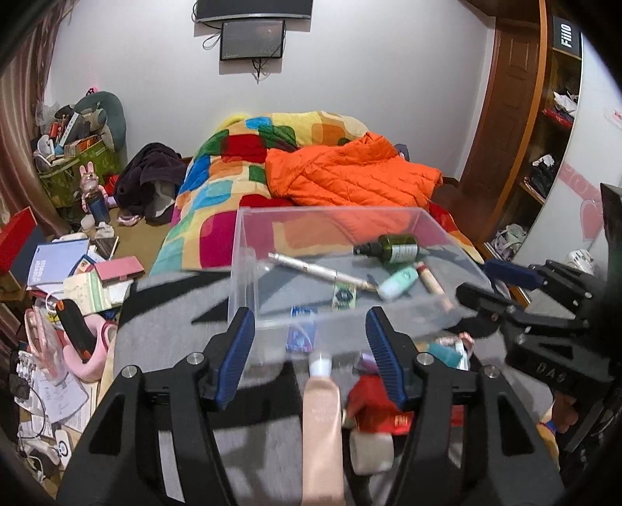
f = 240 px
Query: Please tell me whether the spot at (164, 97) or the spot at (455, 81) is farther from the camera. Reply in plain English.
Result: Farther: the spot at (455, 81)
Query: How far apart, point to point, are the spot at (455, 81) and the spot at (164, 97)? Reply in plain English.
Result: The distance is about 2338 millimetres.
Query: What distance is the spot at (472, 195) from the camera at? Reply in plain English.
Result: Roughly 1940 millimetres from the viewpoint.
Query: How much distance separates the camera from the spot at (509, 172)? Reply in plain English.
Result: It's 1422 millimetres away.
Query: In this image, is the spot at (289, 250) over 100 millimetres away from the camera?
Result: Yes.
Query: i need the depth for the spot at (124, 140)
Reply in plain English.
Result: Maybe 1140 millimetres.
Query: From where this photo was taken, how far away is the spot at (150, 154)? Reply in plain English.
Result: The spot at (150, 154) sits about 752 millimetres away.
Query: How far is the spot at (124, 140) away from the spot at (150, 154)? Reply in plain English.
Result: Roughly 840 millimetres in a straight line.
